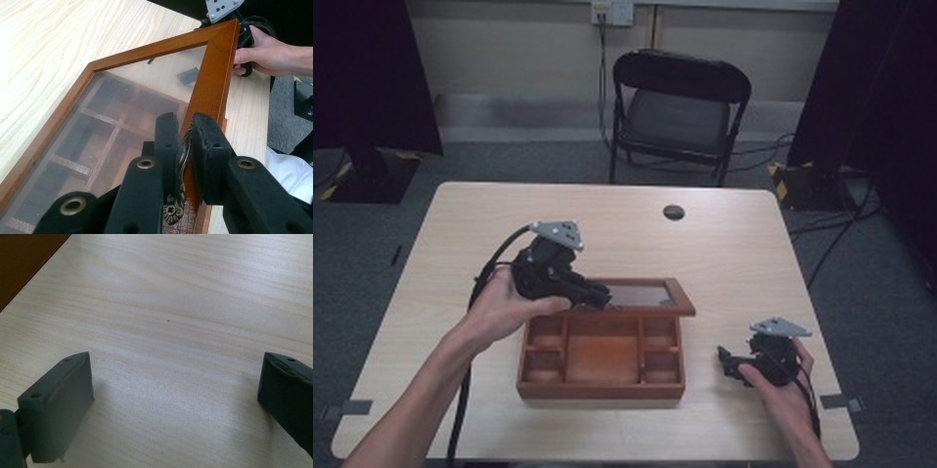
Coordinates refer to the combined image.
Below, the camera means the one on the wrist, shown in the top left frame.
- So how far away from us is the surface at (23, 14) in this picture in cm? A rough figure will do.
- The surface at (23, 14) sits about 39 cm away.
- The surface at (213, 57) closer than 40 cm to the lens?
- yes
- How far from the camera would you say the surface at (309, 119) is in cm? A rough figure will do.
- Depth: 134 cm.
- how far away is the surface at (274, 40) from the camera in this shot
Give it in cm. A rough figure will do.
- It's roughly 34 cm from the lens.
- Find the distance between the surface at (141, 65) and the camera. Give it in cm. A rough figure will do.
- 26 cm, roughly.
